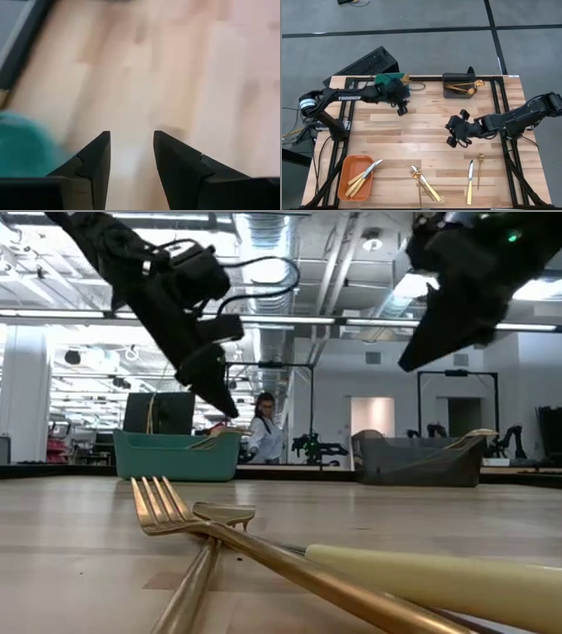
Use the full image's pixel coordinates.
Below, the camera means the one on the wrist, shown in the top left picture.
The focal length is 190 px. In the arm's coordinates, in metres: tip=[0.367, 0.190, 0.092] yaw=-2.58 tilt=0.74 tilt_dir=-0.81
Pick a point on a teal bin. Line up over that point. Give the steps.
Teal bin: at (14, 145)
Going straight down, the gripper lands at: (141, 157)
Gap right in the image ≈ -0.146 m
Gap up in the image ≈ 0.015 m
Image right, in the arm's axes = (cos(yaw), sin(yaw)) = (cos(-2.58), sin(-2.58)) = (-0.846, -0.533)
Image up, in the arm's axes = (-sin(yaw), cos(yaw)) = (0.533, -0.846)
Move = gap right * image right + gap up * image up = -0.146 * (-0.846, -0.533) + 0.015 * (0.533, -0.846) = (0.132, 0.065) m
Target = tip + move = (0.367, 0.190) + (0.132, 0.065) = (0.499, 0.255) m
Distance to move = sqrt(0.132^2 + 0.065^2) = 0.147 m
Lined up before moving (within 0.02 m)? 0.147 >= 0.02, so no
